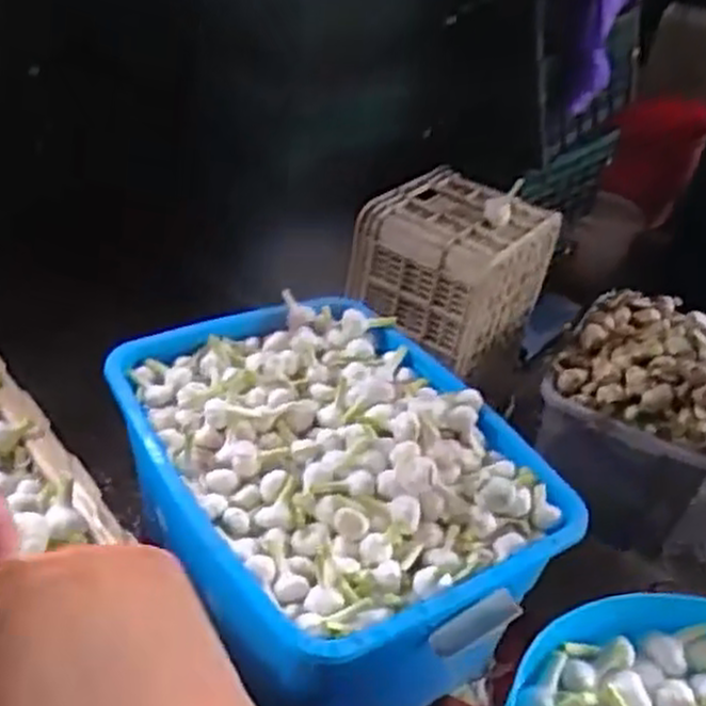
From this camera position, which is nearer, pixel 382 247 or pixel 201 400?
pixel 201 400

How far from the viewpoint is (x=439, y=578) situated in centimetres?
103.8

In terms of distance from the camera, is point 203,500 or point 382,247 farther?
point 382,247

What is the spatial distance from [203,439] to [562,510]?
0.54m

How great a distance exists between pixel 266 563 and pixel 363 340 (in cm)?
53.7

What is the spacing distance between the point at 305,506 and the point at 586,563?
2.673 feet

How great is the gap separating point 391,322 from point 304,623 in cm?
67.2

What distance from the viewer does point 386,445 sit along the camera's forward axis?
1224mm

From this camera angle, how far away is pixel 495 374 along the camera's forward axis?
2.17 meters

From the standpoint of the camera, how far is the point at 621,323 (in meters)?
1.71

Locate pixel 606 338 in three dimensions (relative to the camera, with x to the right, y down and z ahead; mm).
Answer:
(498, -27, 1658)

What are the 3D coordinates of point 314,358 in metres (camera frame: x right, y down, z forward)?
(-0.066, 0.011, 1.425)

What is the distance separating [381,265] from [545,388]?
1.298 feet

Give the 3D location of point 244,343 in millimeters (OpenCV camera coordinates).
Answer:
(-190, -15, 1467)

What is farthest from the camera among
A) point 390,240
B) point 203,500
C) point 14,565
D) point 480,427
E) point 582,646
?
point 390,240

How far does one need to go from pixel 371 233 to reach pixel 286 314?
0.853 ft

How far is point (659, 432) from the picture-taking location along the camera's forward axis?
154.8cm

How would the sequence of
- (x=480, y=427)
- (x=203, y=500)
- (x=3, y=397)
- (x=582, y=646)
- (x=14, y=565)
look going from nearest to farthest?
1. (x=14, y=565)
2. (x=582, y=646)
3. (x=203, y=500)
4. (x=480, y=427)
5. (x=3, y=397)

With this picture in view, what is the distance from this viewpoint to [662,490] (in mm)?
1589

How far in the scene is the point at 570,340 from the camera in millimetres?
1728

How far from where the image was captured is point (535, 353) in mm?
2148

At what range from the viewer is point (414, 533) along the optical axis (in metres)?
1.12
